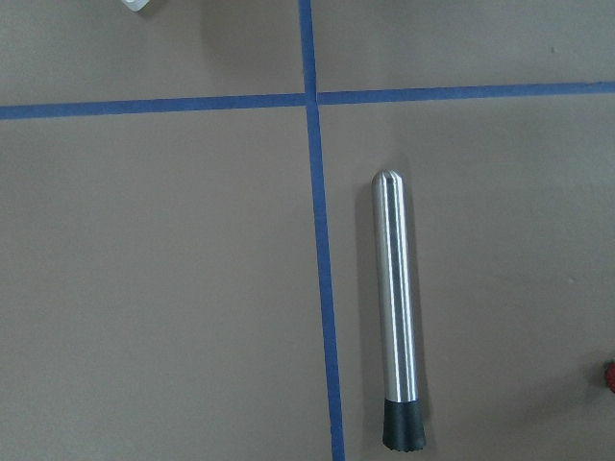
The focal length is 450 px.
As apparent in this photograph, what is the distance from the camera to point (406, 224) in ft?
1.168

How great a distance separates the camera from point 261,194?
345 millimetres

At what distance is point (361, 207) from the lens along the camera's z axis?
35.3 centimetres

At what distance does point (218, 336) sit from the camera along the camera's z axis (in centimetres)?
34.1

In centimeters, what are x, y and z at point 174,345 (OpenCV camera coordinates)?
(-10.1, 8.5, 33.7)

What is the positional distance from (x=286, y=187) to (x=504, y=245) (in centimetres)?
18.3

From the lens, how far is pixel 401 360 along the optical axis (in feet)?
1.110

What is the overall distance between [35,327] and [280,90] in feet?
0.836

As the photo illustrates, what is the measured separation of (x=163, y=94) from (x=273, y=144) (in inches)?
3.55

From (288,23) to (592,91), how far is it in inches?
10.23

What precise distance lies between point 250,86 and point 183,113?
5.5 cm

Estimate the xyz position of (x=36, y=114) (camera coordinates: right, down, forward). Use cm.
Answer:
(-20.0, -8.7, 32.9)

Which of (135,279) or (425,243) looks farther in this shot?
(425,243)

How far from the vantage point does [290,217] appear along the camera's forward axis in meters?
0.348

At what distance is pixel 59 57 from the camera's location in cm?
33.1

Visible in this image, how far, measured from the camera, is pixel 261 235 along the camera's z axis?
1.132 feet

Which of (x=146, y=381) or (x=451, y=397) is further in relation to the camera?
(x=451, y=397)

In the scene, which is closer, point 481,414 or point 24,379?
point 24,379

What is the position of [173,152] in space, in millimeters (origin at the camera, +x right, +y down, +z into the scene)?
(-102, -61, 339)

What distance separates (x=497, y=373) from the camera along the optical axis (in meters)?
0.364

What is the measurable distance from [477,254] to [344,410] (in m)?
0.164
